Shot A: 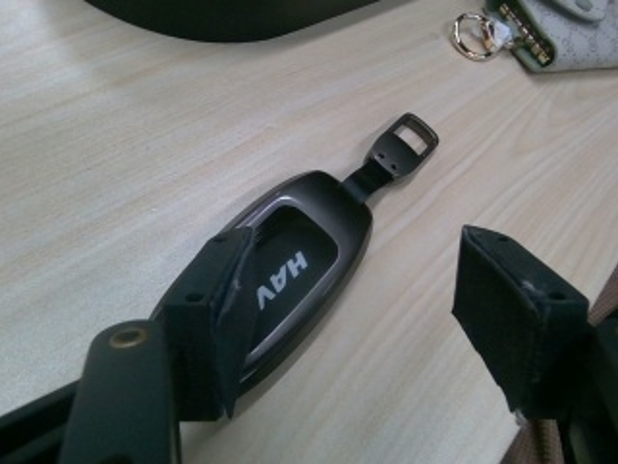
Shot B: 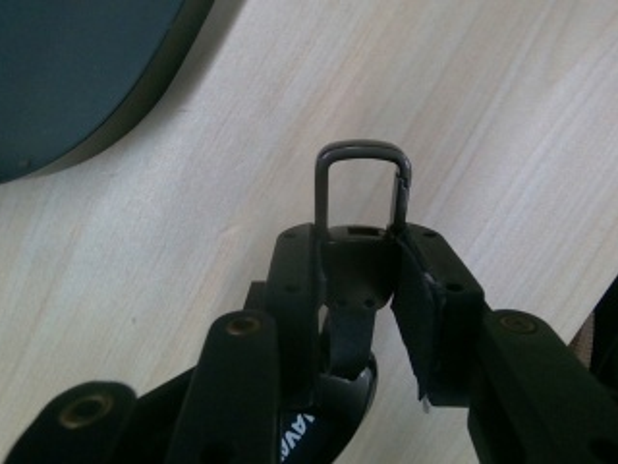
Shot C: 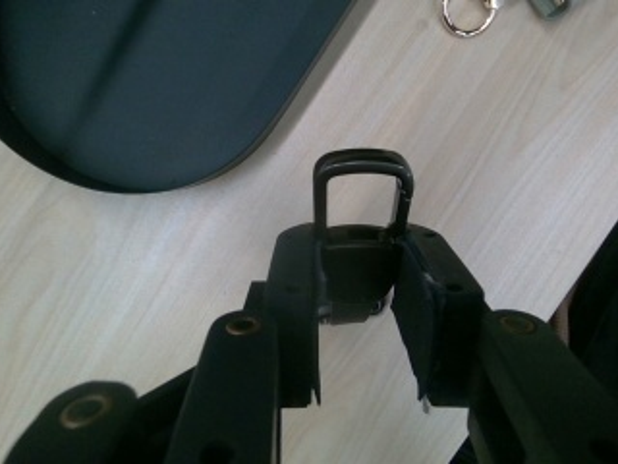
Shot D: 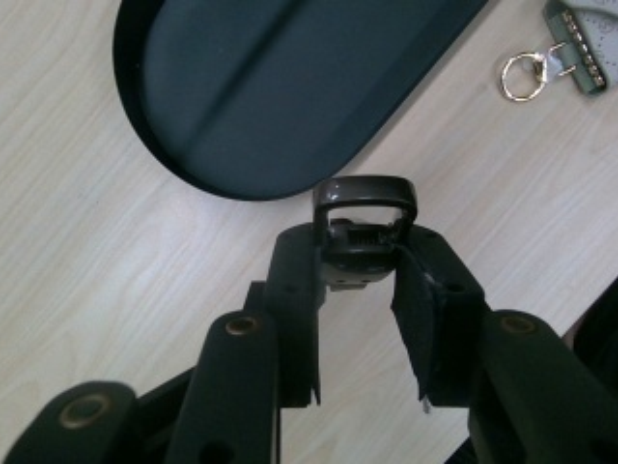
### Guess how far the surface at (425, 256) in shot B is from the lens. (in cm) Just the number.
8.8

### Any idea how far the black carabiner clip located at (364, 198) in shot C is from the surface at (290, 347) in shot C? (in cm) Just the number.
15.5

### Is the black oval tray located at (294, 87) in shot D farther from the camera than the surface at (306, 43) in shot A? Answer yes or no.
Yes.

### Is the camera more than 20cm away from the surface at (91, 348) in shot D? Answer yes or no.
Yes.

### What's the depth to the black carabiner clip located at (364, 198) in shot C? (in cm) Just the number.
22.2

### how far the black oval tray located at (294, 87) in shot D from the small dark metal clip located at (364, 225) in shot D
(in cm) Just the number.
17.8

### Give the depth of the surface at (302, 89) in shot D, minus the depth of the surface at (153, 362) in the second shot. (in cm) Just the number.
9.7

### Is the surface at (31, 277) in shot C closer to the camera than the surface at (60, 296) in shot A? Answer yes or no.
No.

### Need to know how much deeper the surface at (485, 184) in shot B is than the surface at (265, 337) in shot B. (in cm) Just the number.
8.9

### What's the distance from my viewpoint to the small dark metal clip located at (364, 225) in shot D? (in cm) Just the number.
10.4

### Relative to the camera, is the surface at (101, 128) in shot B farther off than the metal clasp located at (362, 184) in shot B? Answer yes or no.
No.

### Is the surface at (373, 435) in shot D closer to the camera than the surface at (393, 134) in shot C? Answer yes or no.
No.

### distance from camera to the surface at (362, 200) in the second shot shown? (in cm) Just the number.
15.4

